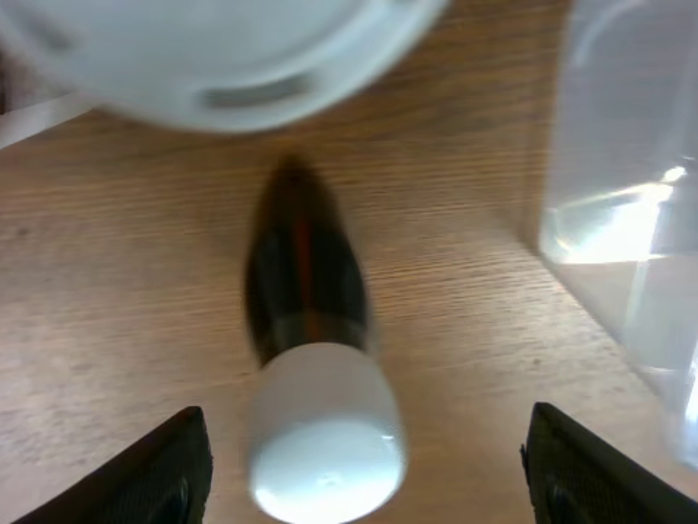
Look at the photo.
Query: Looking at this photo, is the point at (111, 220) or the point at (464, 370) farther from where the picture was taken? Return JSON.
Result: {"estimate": "point at (464, 370)"}
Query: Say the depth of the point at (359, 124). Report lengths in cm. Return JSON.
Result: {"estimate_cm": 17}
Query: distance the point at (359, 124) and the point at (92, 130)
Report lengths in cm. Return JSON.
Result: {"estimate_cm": 9}
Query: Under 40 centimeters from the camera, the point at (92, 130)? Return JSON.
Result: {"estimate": true}
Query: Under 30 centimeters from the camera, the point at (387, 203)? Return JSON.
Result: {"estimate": true}
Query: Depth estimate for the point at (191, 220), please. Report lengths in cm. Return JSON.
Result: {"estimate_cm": 18}
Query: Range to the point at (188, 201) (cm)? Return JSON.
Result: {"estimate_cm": 18}
